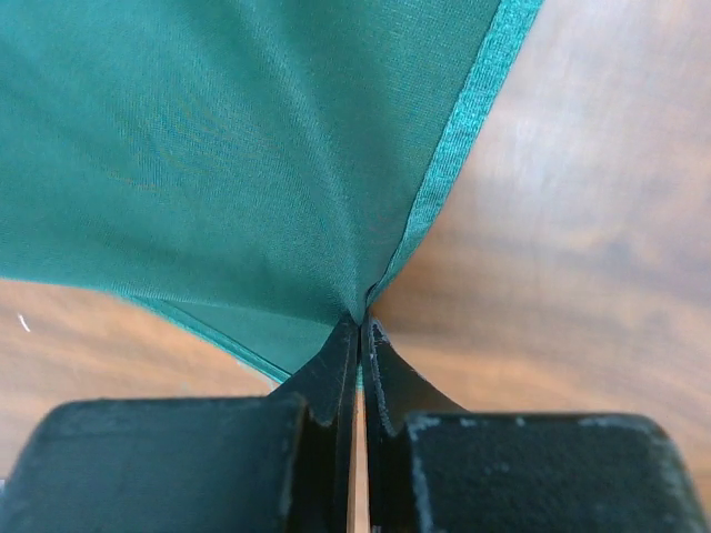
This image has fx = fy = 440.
Q: Tell me the distance between the camera and the cloth @ <246, 143>. Round it.
A: 5 inches from the camera.
Q: the depth at the hem @ <461, 133>? Round it.
A: 4 inches.
Q: How far back from the lens is pixel <412, 34>? Round it.
A: 4 inches or so.
Q: What's the spatial distance between the cloth @ <246, 143> and the hem @ <461, 133>? Round it.
A: About 2 inches.
